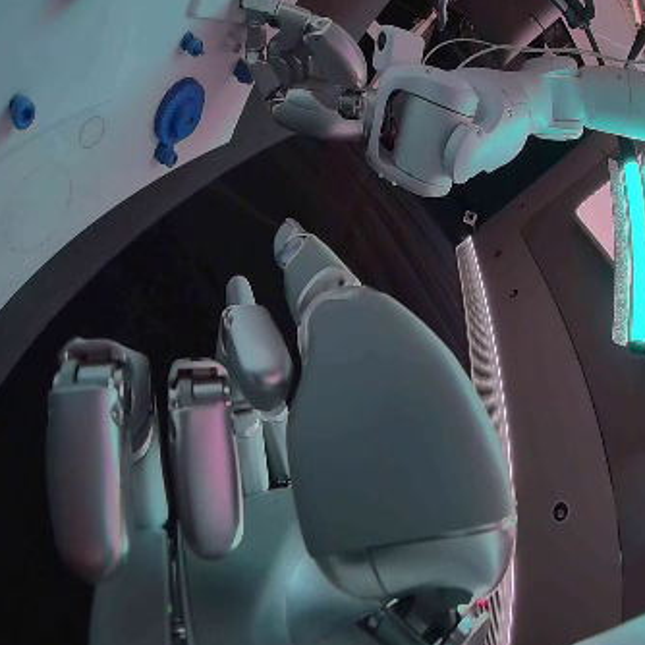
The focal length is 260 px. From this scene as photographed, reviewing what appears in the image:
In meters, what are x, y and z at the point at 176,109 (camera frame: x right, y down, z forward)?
(-0.141, -0.171, 0.200)

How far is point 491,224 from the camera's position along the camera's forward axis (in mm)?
2446

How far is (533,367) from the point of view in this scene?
136.7 centimetres

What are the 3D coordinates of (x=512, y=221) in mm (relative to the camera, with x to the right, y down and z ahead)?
(1929, -833, 2181)

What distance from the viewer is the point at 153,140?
0.705 ft

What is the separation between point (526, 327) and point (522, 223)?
3.443 ft

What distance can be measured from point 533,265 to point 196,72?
2422 mm

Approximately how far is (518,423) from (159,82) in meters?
1.85

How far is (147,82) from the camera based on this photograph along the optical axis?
15.6 centimetres

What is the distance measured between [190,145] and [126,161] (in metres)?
0.11

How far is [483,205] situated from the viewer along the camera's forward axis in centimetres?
249.4

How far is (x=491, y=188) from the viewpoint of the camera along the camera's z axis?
238.2 cm

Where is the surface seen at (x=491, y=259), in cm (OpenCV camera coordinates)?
(164.1, -49.7, 221.6)

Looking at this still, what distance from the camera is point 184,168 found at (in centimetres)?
33.7

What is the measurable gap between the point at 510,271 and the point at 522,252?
0.20 m

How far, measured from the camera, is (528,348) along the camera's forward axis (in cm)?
147.0

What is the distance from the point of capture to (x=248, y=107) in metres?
0.37
